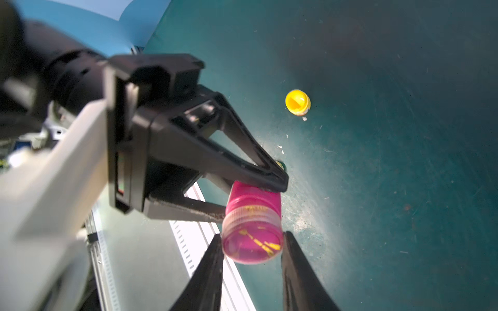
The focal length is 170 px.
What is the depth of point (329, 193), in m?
0.26
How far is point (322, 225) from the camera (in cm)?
26.3
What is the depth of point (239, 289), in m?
0.33
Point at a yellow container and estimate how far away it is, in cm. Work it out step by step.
Location: (298, 103)
Endpoints: (288, 93), (307, 111)
Size in the image = √((307 - 288)² + (111 - 93)²) = 26 px
Physical size ≈ 3.9 cm
Depth = focal length · physical size / size in the image = 170 · 3.9 / 26 = 25.5 cm
